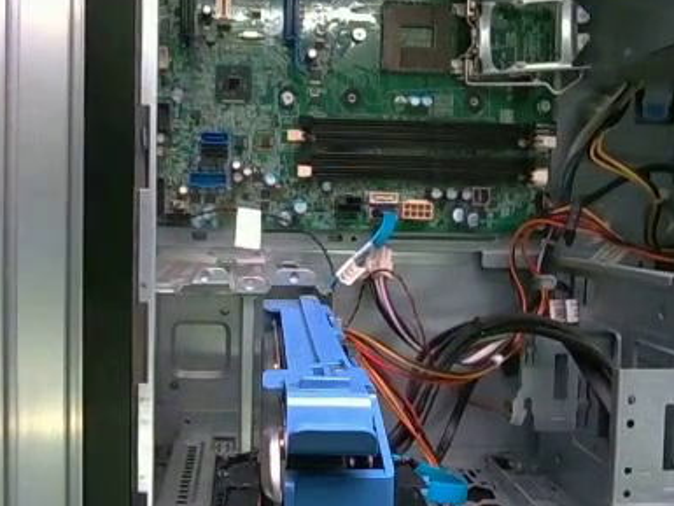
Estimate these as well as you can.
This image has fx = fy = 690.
The camera sees pixel (35, 398) at a depth of seventeen inches.
The straight-line distance between pixel (456, 132) and pixel (597, 438) is nine inches.
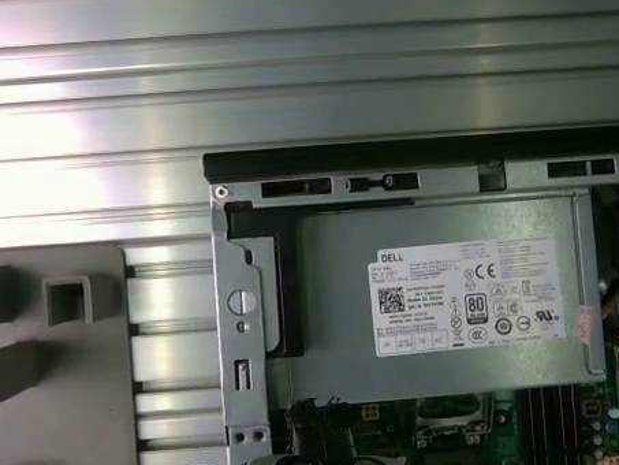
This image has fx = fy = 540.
The camera sees pixel (196, 186) at a depth of fifteen inches.
The straight-line distance between pixel (89, 431) and pixel (204, 305) is four inches.
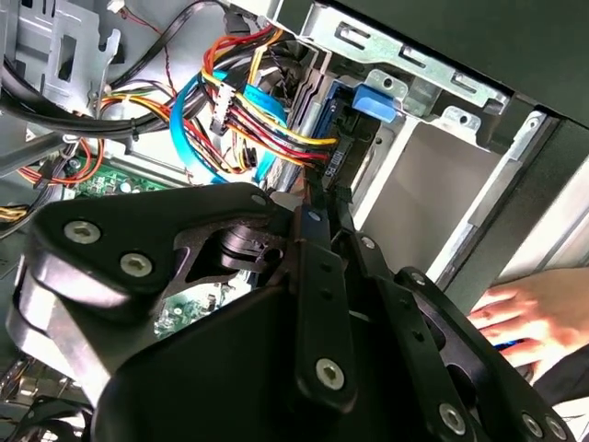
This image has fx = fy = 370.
The camera sees pixel (60, 331) at a depth of three inches.
The straight-line distance between pixel (574, 161) and pixel (538, 260) is eleven inches.
